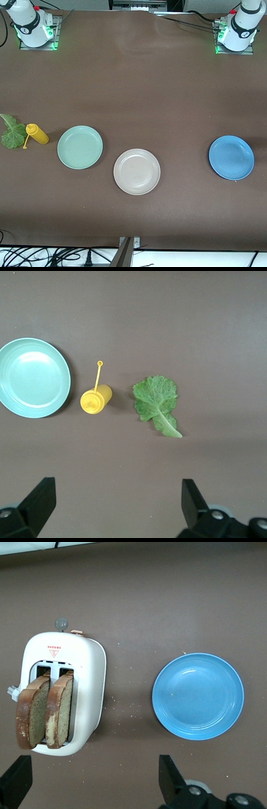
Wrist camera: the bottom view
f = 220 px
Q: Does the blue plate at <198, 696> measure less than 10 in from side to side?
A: Yes.
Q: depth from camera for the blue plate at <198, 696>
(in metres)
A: That's 0.495 m.
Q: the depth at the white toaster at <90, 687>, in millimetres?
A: Estimated at 374 mm.
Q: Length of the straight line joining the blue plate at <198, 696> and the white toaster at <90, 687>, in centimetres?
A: It's about 26.7 cm.
